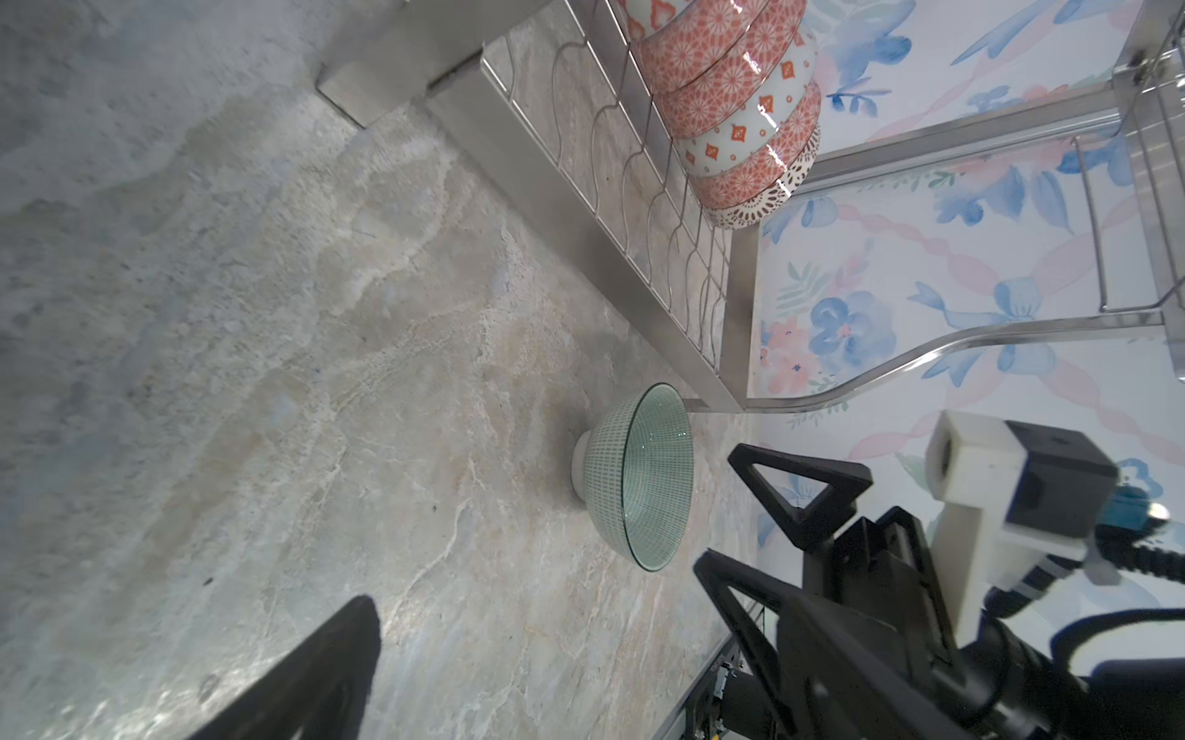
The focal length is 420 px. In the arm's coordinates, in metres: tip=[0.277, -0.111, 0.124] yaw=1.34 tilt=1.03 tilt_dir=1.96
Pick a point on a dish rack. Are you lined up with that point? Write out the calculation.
Dish rack: at (524, 73)
Where the gripper would land if it went straight down: (337, 529)
Error right in the image ≈ 0.098 m
Error up in the image ≈ 0.233 m
Image right, in the arm's axes = (cos(yaw), sin(yaw)) = (cos(1.34), sin(1.34)) = (0.229, 0.973)
Image up, in the arm's axes = (-sin(yaw), cos(yaw)) = (-0.973, 0.229)
Move = error right × image right + error up × image up = 0.098 × (0.229, 0.973) + 0.233 × (-0.973, 0.229) = (-0.204, 0.149) m
Target = tip + move = (0.277, -0.111) + (-0.204, 0.149) = (0.073, 0.038) m
Distance to move = √((-0.204)² + 0.149²) = 0.253 m
Lined up (within 0.02 m)? 0.253 ≥ 0.02, so no
